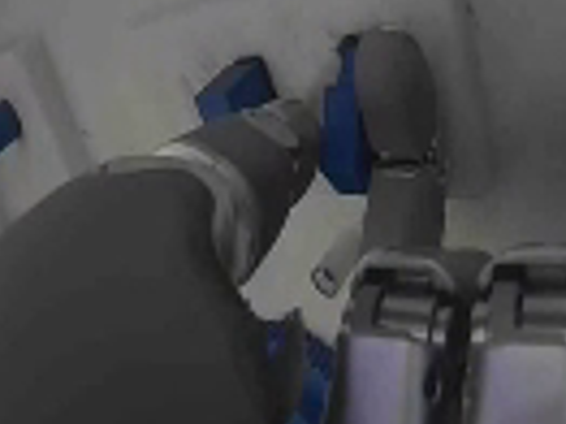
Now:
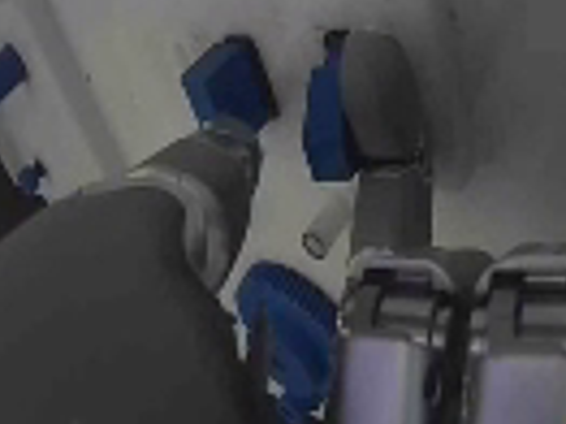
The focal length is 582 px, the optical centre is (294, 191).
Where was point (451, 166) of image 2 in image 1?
[467, 170]
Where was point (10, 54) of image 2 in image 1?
[5, 108]
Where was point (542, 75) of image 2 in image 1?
[562, 62]
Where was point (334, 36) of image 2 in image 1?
[349, 43]
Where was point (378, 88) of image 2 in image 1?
[393, 87]
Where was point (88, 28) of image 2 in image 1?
[88, 77]
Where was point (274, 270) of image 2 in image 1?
[277, 327]
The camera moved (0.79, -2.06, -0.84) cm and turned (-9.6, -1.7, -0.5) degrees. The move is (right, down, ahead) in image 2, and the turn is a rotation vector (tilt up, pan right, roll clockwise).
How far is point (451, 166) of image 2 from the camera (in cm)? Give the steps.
In image 1: (467, 170)
Lens distortion: small
With the camera's turn undone = (467, 170) rotated by (9.6, 1.7, 0.5) degrees = (490, 72)
Parallax in y = 72 - 166 = -94 px
Pixels from centre = 72 - 191 = -119 px
Depth = (focal length * move down - pixels from centre * move ahead) / parallax = (582 * (-2.06) - (-119) * (-0.84)) / (-94) = (-1198.92 - 99.96) / (-94) = -1298.88 / (-94) = 13.8 cm
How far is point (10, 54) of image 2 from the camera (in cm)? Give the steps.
In image 1: (5, 108)
Lens distortion: too large to triangulate
Depth: about 24.5 cm
